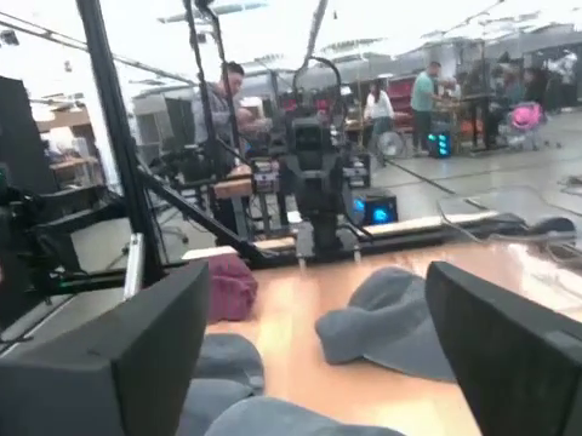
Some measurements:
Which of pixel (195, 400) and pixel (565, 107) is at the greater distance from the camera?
Pixel (565, 107)
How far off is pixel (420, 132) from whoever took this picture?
4.05m
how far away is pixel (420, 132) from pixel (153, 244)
3.73m
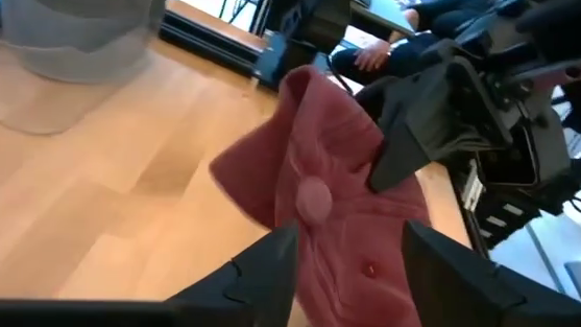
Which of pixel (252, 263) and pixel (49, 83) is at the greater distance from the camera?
Pixel (49, 83)
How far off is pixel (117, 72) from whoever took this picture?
0.44m
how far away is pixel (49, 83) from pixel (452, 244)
0.47m
